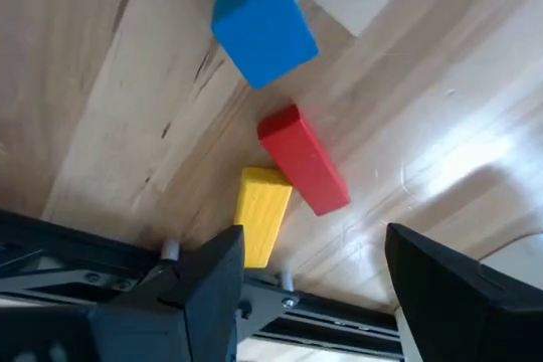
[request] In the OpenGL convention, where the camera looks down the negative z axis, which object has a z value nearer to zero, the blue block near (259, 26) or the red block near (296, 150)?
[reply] the blue block
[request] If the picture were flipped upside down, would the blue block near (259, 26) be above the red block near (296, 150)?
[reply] no
